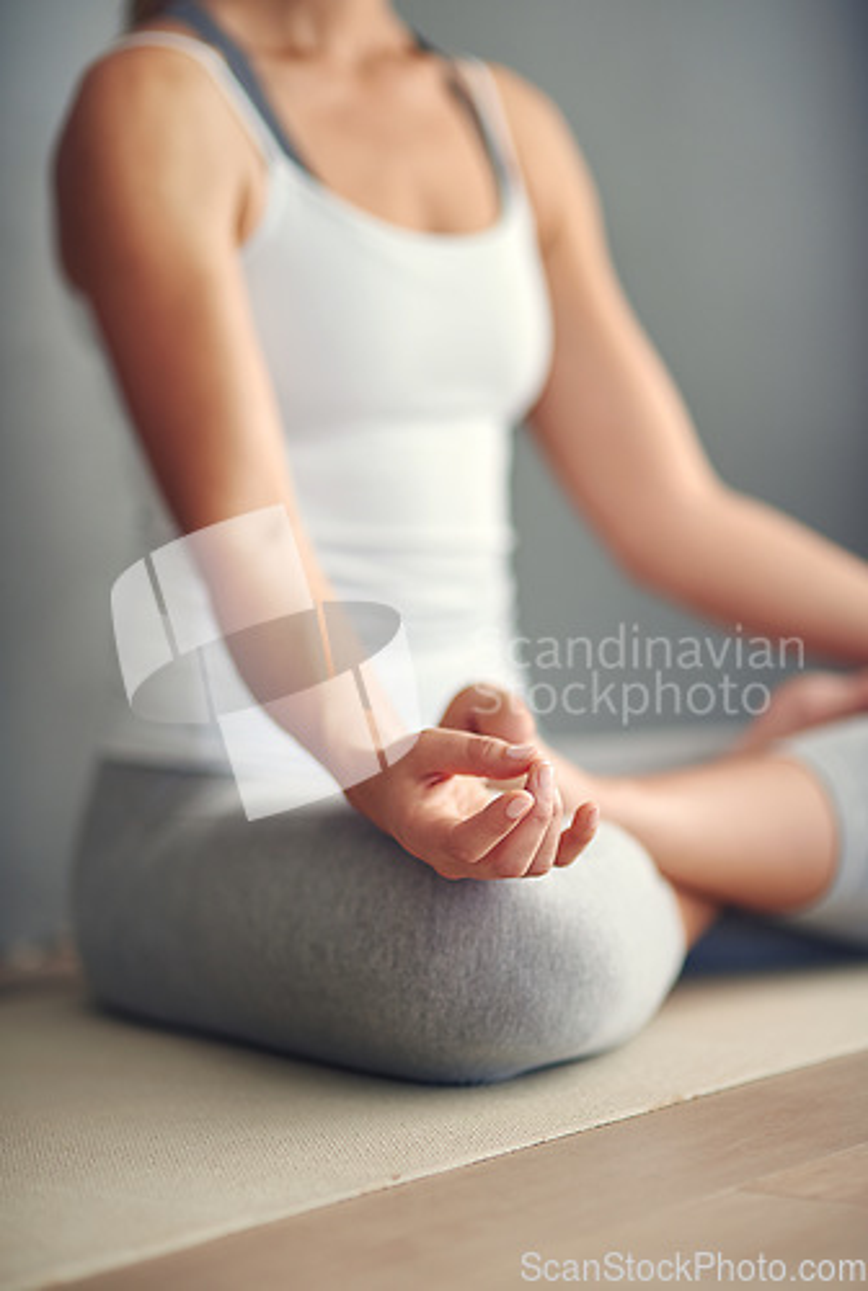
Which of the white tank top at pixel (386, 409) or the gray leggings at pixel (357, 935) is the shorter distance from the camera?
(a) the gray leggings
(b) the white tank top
a
